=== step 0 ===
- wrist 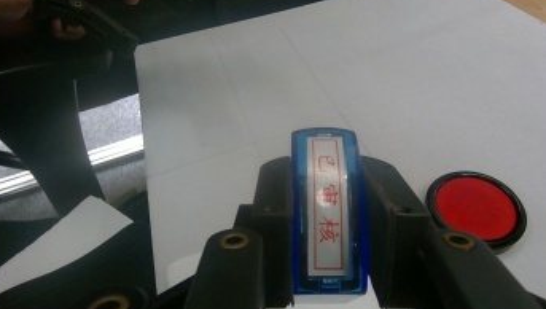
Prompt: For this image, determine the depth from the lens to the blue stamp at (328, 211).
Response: 9.1 centimetres

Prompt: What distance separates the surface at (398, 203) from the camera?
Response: 7.7 centimetres

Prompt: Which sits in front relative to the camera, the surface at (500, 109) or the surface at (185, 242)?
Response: The surface at (185, 242)

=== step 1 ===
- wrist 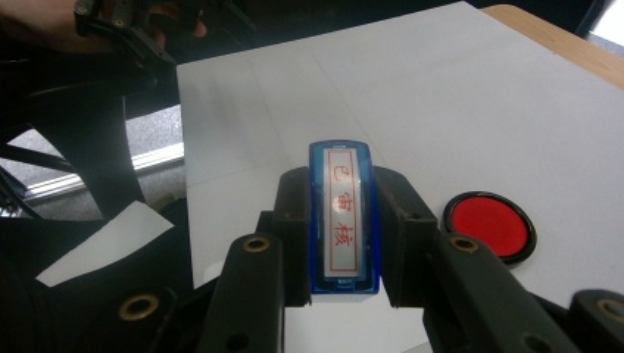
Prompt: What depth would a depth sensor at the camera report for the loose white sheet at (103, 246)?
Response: 30.3 centimetres

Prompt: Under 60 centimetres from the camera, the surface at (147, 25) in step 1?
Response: Yes

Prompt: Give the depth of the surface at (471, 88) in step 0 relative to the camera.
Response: 35.1 centimetres

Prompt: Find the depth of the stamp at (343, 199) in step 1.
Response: 9.4 centimetres

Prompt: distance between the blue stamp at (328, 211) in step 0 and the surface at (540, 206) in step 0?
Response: 24.9 centimetres

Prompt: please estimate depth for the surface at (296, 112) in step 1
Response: 39.0 centimetres

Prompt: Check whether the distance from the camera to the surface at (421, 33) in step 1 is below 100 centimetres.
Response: Yes

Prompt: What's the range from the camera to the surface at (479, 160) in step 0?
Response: 28.8 centimetres

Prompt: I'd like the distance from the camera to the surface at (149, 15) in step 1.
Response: 29.2 centimetres

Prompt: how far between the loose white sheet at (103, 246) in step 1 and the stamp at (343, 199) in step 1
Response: 30.0 centimetres

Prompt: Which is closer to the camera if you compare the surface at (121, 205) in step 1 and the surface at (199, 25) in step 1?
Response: The surface at (199, 25) in step 1

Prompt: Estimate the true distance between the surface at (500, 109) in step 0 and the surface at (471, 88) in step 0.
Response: 3.8 centimetres

